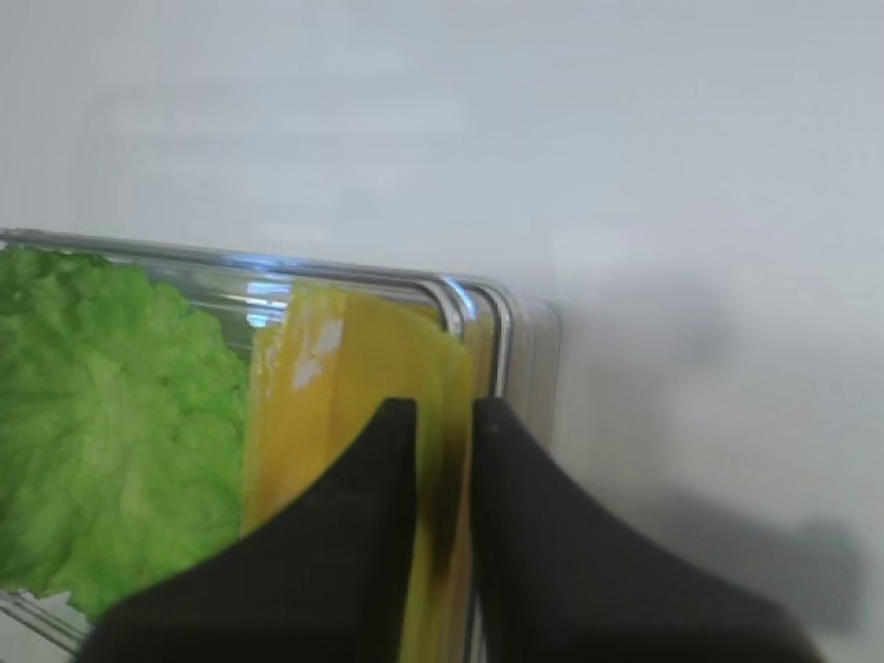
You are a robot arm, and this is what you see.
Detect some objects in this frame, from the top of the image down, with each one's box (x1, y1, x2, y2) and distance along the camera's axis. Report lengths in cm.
- clear plastic container: [0, 229, 559, 663]; 14.8 cm
- green lettuce leaf: [0, 247, 247, 619]; 22.6 cm

